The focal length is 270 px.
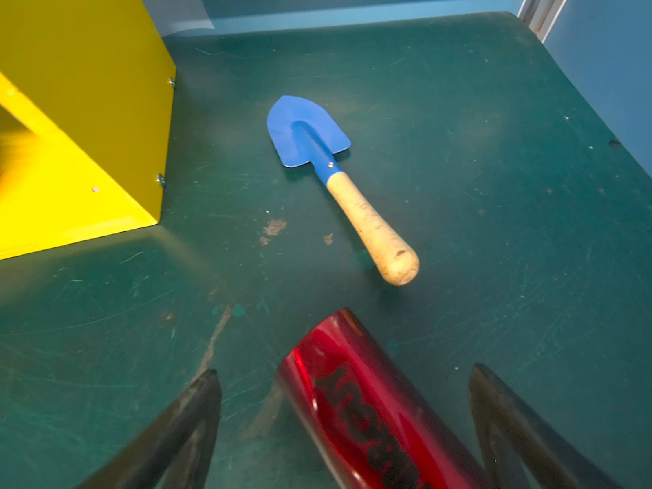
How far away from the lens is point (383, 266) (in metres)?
0.158

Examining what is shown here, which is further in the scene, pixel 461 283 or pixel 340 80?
pixel 340 80

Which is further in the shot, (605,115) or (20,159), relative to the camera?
(605,115)

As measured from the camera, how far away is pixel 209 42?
32.8 centimetres

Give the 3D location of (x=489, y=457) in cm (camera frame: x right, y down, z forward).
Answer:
(5.0, 6.1, 8.6)

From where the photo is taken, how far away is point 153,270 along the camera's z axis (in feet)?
0.658

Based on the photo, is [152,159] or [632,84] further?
[632,84]

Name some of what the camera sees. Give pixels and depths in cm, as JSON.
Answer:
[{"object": "glossy red cylinder", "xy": [360, 402], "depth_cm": 11.5}]

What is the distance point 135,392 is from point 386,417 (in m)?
0.144

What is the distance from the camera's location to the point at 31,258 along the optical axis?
212 millimetres

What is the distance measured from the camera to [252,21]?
338 millimetres

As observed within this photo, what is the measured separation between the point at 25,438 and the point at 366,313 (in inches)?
7.60

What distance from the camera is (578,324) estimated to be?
0.164 meters

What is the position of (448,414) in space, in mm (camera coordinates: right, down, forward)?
(66, 85, 150)

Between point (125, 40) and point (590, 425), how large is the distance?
38.1cm

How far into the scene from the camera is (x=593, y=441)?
0.140 m

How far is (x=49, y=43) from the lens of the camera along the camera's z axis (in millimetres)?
140

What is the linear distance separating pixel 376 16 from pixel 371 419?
1.334ft
